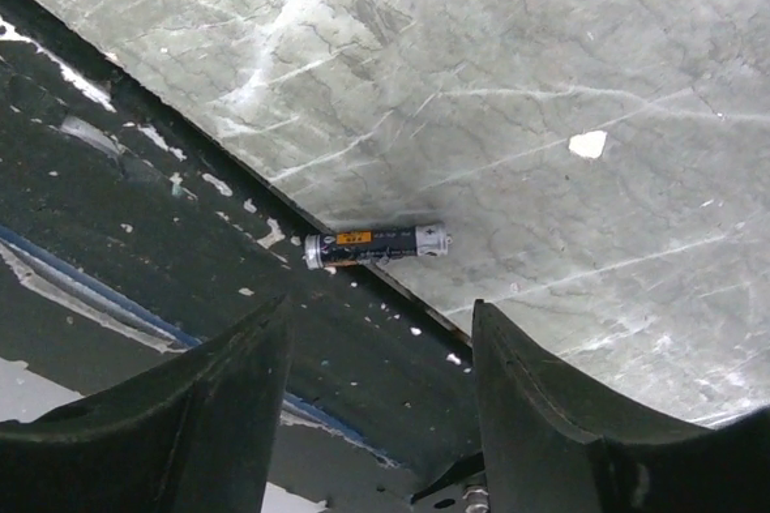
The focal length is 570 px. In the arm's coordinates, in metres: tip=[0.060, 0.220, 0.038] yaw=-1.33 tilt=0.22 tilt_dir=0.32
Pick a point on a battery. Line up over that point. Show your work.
Battery: at (362, 247)
Going straight down, the gripper lands at: (383, 255)
Gap right in the picture ~ -0.006 m
Gap up in the picture ~ 0.004 m
Picture right, in the arm's axes = (cos(yaw), sin(yaw)) = (cos(-1.33), sin(-1.33)) = (0.238, -0.971)
Picture up, in the arm's axes = (-sin(yaw), cos(yaw)) = (0.971, 0.238)
Move = gap right * picture right + gap up * picture up = -0.006 * (0.238, -0.971) + 0.004 * (0.971, 0.238) = (0.002, 0.007) m
New position = tip + move = (0.060, 0.220) + (0.002, 0.007) = (0.062, 0.227) m
Length of the move = sqrt(0.002**2 + 0.007**2) = 0.007 m
Lined up already (within 0.02 m)? 0.007 < 0.02, so yes
